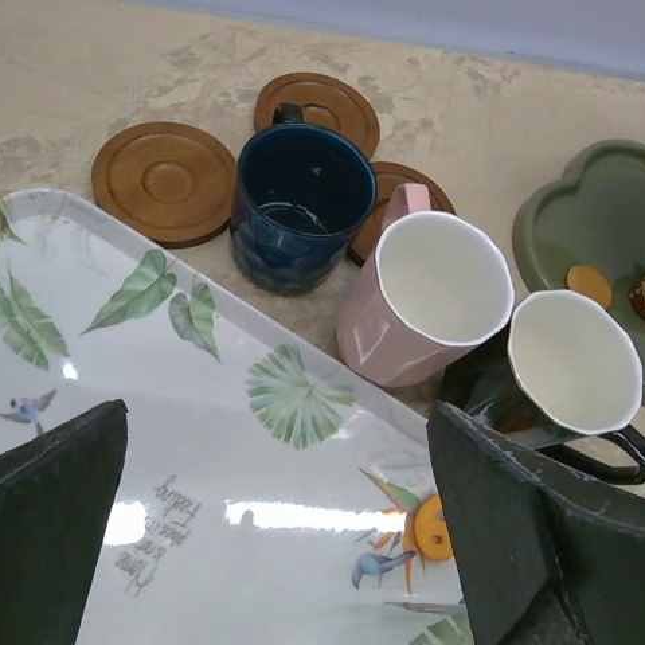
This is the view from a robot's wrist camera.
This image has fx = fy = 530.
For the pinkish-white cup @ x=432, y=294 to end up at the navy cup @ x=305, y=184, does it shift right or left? Left
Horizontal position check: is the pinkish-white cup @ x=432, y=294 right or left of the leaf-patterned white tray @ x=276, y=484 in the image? Right
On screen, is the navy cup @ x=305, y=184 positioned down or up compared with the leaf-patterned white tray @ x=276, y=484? Up
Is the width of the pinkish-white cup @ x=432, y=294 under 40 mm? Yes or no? No
